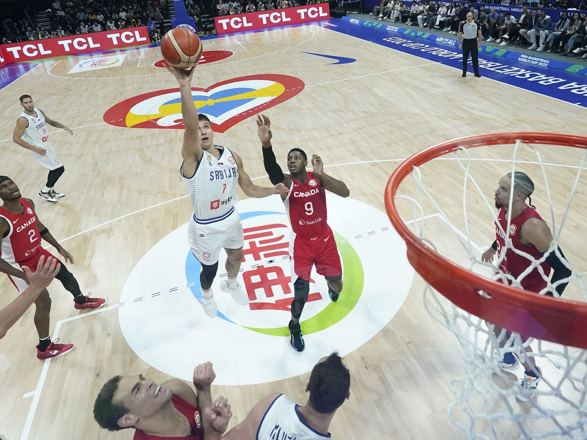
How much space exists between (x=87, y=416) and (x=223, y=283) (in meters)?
1.69

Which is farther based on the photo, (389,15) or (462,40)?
(389,15)

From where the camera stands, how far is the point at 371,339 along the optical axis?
13.3 ft

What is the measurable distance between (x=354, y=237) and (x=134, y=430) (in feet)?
10.6

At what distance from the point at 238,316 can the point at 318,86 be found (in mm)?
9228

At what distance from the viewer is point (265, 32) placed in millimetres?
22545

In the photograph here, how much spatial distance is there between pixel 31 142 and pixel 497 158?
7488 millimetres

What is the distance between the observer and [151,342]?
14.1ft

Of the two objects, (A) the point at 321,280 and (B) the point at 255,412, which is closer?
(B) the point at 255,412

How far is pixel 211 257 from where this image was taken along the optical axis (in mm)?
4068

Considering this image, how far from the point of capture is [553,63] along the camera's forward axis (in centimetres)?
1165

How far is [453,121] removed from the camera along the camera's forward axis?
28.6 ft

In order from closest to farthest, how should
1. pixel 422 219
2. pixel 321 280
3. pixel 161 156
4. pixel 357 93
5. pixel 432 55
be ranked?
1. pixel 422 219
2. pixel 321 280
3. pixel 161 156
4. pixel 357 93
5. pixel 432 55

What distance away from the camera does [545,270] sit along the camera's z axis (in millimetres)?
3132

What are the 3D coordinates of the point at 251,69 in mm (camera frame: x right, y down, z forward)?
(-1422, -5153, 14737)

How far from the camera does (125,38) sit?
73.7ft

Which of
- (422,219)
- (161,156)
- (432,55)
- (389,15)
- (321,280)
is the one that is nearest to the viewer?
(422,219)

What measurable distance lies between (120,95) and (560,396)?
45.6 ft

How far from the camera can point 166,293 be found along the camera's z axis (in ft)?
16.1

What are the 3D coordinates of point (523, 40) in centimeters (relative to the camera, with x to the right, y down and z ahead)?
(744, -583, 1367)

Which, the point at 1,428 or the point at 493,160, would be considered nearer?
the point at 1,428

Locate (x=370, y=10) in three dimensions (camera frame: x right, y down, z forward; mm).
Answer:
(4461, -12058, 24519)

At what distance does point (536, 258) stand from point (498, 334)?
93 cm
